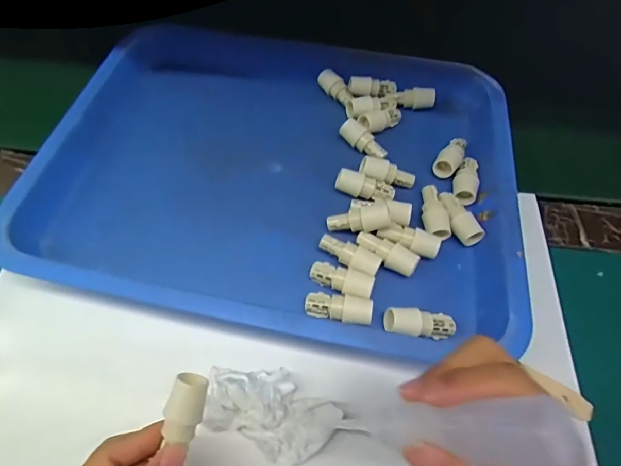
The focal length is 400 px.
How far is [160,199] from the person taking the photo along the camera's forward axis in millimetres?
379

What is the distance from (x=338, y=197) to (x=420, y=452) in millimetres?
235

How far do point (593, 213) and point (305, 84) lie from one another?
321 mm

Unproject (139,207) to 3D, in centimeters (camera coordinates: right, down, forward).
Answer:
(-16.3, -2.4, 36.9)

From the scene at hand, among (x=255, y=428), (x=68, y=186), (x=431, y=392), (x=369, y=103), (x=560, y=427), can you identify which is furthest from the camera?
(x=369, y=103)

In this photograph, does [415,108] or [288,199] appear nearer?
[288,199]

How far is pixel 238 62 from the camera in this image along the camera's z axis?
1.520 feet

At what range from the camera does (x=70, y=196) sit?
34.3 cm

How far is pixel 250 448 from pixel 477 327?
7.99 inches

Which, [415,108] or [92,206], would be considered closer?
[92,206]

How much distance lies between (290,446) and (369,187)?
0.23 m

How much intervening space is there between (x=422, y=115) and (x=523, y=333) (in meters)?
0.26

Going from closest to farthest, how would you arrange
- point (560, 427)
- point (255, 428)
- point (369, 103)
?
1. point (560, 427)
2. point (255, 428)
3. point (369, 103)

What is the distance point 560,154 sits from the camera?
103.3 centimetres

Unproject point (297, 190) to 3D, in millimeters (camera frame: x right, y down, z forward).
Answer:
(-14, -41, 390)

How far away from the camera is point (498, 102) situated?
442mm

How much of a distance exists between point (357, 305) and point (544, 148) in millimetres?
972

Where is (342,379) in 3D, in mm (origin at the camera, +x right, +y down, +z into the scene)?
(25, 118, 328)

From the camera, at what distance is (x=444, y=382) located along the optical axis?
19.9cm

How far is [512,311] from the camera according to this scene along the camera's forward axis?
12.43 inches

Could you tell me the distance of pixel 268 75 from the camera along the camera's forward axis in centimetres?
45.8

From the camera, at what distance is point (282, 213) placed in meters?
0.39

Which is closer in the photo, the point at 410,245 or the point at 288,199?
the point at 410,245
